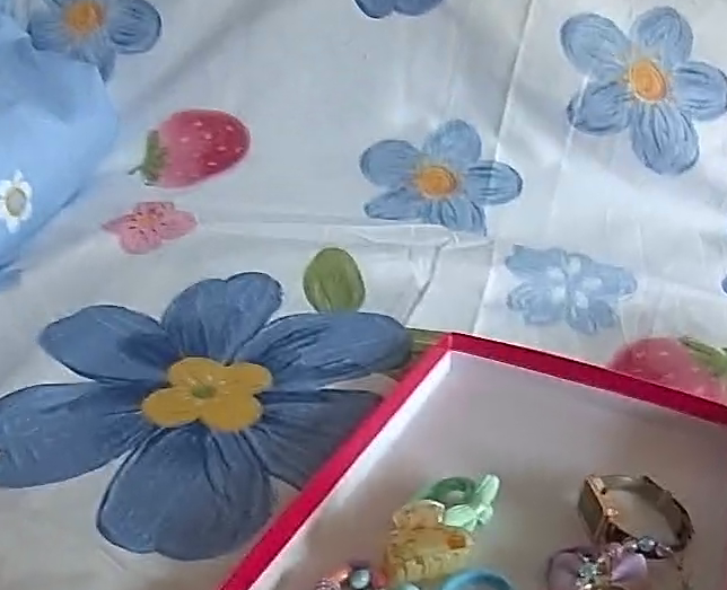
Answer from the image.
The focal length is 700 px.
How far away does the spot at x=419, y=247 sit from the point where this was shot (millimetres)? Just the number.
587

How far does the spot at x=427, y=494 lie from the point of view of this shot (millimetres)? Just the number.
352

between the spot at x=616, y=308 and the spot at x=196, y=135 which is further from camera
spot at x=196, y=135

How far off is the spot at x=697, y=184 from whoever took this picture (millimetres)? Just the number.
632

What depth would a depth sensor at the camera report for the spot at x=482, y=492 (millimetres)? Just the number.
338

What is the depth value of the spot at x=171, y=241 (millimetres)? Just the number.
596

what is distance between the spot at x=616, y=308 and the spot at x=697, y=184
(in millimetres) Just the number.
190

